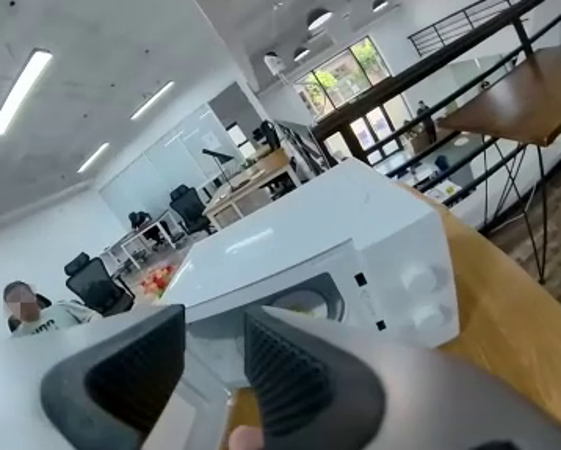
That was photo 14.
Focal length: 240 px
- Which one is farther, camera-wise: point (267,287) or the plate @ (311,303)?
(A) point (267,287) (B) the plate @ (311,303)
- (B) the plate @ (311,303)
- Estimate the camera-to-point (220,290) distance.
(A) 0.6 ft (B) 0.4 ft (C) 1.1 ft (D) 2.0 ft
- (C) 1.1 ft
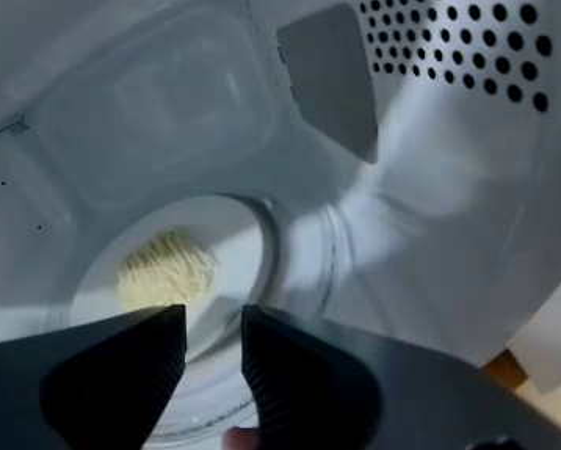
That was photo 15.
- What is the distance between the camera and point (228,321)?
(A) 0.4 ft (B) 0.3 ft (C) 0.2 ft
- (A) 0.4 ft
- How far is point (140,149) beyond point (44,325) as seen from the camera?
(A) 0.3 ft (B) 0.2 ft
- (A) 0.3 ft
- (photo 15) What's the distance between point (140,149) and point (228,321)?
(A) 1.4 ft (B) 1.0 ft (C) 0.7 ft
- (C) 0.7 ft
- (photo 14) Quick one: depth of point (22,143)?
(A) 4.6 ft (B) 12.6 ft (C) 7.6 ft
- (C) 7.6 ft
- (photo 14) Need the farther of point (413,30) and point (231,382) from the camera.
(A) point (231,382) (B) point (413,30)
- (B) point (413,30)
